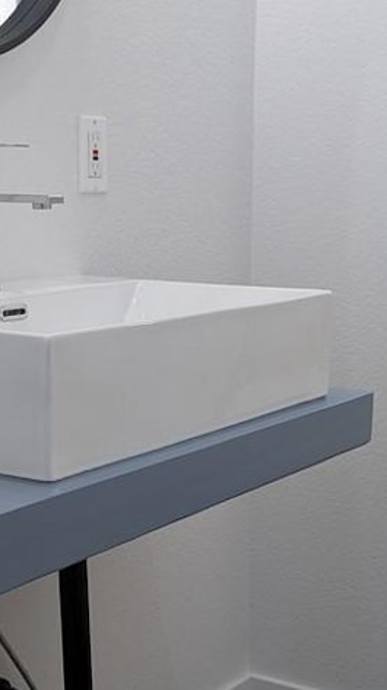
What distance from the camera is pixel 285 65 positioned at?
222 centimetres

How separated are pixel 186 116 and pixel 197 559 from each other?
29.7 inches

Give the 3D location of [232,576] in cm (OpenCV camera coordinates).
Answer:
(7, 43, 231)

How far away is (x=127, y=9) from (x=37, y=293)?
1.81 feet

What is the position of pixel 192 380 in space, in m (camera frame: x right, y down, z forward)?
(0.00, 0.04, 1.33)

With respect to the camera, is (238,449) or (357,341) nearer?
(238,449)

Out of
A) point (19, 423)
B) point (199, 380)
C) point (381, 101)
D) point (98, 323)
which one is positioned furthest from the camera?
point (381, 101)

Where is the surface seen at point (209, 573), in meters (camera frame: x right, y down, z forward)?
(0.03, 0.41, 2.24)

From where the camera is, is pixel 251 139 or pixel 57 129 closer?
pixel 57 129

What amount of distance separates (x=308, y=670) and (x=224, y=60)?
1.10 meters

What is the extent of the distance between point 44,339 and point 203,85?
1.10 metres

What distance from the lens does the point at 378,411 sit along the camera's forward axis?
2182mm

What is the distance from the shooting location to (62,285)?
1.71 m

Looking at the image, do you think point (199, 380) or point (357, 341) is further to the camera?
point (357, 341)

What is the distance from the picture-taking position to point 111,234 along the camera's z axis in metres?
1.93

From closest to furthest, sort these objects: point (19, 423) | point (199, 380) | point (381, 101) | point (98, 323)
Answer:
point (19, 423) < point (199, 380) < point (98, 323) < point (381, 101)

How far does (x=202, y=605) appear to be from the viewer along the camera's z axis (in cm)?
223

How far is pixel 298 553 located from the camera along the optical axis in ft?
7.56

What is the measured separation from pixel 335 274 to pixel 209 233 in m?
0.23

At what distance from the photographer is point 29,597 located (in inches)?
70.8

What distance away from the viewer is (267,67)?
2.24 meters

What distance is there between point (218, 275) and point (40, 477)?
111cm

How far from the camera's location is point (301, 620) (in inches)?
91.1
